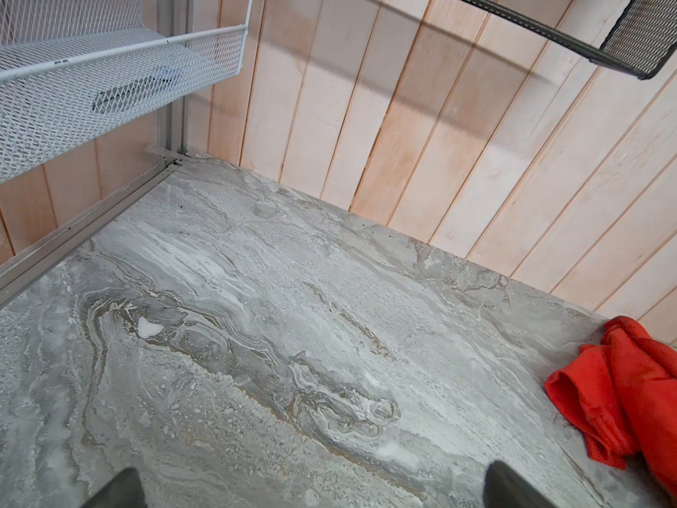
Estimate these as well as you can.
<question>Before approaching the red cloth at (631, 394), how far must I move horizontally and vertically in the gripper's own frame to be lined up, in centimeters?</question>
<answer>32 cm right / 15 cm down</answer>
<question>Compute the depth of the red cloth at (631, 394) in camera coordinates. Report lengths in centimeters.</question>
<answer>34 cm</answer>
